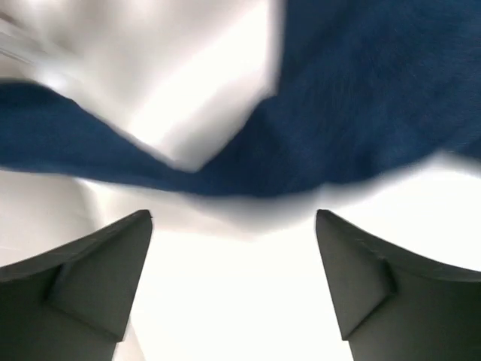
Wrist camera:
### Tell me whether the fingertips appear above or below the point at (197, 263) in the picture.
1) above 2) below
1

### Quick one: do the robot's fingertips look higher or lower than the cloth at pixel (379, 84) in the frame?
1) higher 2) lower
2

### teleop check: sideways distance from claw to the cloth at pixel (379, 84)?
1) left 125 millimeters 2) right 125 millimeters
2

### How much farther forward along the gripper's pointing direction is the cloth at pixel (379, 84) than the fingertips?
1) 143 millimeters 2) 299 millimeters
1

